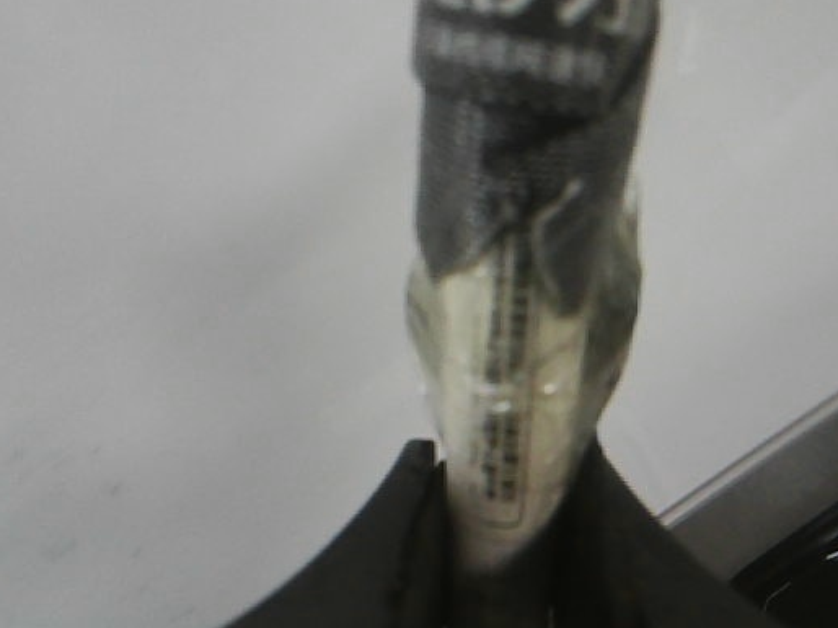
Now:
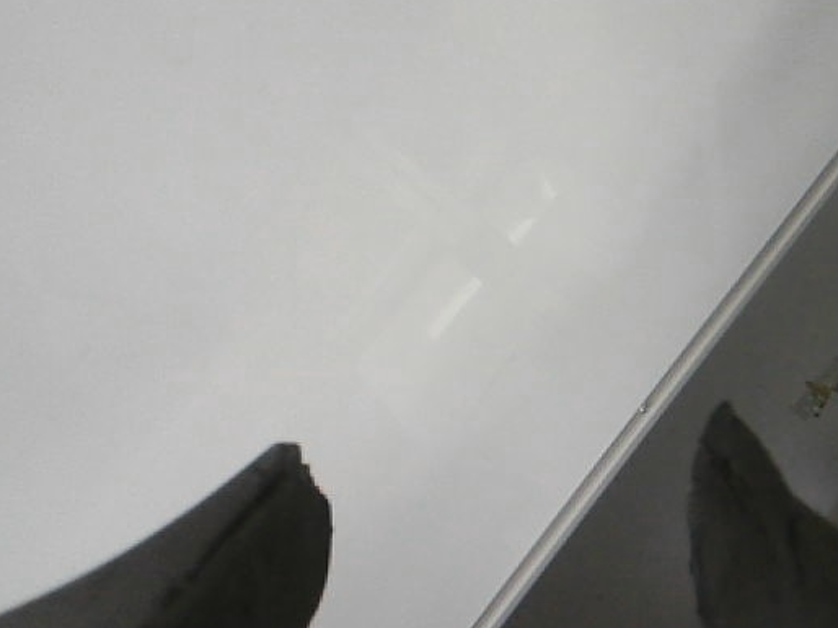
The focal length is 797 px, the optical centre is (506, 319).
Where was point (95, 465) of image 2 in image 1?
[320, 335]
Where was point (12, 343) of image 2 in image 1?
[280, 166]
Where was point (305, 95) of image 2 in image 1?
out of view
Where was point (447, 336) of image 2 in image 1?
[726, 264]
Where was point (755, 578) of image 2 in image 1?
on the gripper
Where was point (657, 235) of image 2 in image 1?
out of view
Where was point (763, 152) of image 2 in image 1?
out of view
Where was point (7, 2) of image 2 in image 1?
out of view
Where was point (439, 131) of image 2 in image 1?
out of view
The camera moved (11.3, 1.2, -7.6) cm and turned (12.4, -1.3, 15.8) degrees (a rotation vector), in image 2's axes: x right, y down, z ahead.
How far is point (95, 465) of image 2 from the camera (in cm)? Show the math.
Same point in image 1: (320, 335)
Lens distortion: small
Without the rotation = (320, 335) rotated by (-12.4, 1.3, -15.8) degrees = (369, 558)
Shift in x = 369 − 95 = 274 px
Pixels from centre = 369 − 506 = -137 px
Depth = (focal length × move right − pixels from centre × move ahead) / shift = (797 × 11.3 − (-137) × (-7.6)) / 274 = (9006.1 − 1041.2) / 274 = 7964.9 / 274 = 29.1 cm
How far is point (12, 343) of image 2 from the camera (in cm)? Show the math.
Same point in image 1: (280, 166)
Lens distortion: small
Without the rotation = (280, 166) rotated by (-12.4, 1.3, -15.8) degrees = (292, 402)
Shift in x = 292 − 12 = 280 px
Pixels from centre = 292 − 506 = -214 px
Depth = (focal length × move right − pixels from centre × move ahead) / shift = (797 × 11.3 − (-214) × (-7.6)) / 280 = (9006.1 − 1626.4) / 280 = 7379.7 / 280 = 26.4 cm
